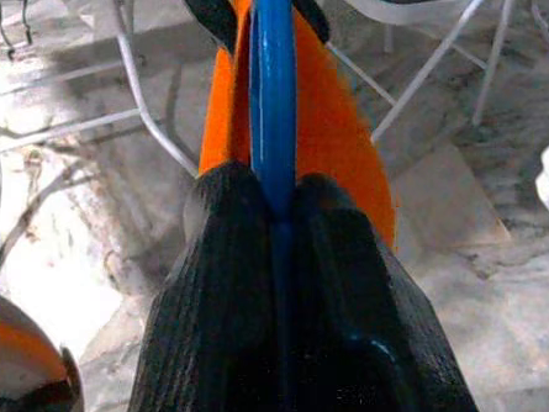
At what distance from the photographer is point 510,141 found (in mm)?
1298

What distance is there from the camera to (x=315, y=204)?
0.270 ft

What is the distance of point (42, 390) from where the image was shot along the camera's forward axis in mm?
441

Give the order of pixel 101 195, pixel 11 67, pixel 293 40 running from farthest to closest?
pixel 11 67 → pixel 101 195 → pixel 293 40

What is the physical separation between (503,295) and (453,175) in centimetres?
31.5

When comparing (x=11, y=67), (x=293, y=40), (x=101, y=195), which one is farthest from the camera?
(x=11, y=67)

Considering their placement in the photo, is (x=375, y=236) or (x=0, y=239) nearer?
(x=375, y=236)

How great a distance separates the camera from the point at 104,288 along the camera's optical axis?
0.959m

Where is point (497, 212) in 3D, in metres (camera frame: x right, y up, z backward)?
(0.487, -0.013, -1.133)

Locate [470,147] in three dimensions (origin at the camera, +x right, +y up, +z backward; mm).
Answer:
(484, 147, -1269)

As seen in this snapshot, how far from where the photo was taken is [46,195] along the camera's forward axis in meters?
1.095

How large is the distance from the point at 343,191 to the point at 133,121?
124.0cm

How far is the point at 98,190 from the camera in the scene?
1.108 meters

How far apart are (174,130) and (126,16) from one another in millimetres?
292

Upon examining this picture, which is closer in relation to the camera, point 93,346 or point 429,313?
point 429,313

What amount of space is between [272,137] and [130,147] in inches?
45.90

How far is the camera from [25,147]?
1.192 metres

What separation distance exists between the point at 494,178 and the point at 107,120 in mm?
897

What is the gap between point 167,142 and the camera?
43.49 inches

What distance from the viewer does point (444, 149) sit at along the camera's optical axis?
1260 mm

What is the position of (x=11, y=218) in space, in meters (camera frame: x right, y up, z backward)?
(-0.572, -0.029, -1.053)

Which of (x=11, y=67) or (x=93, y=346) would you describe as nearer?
(x=93, y=346)

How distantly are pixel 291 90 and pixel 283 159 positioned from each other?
0.013 metres
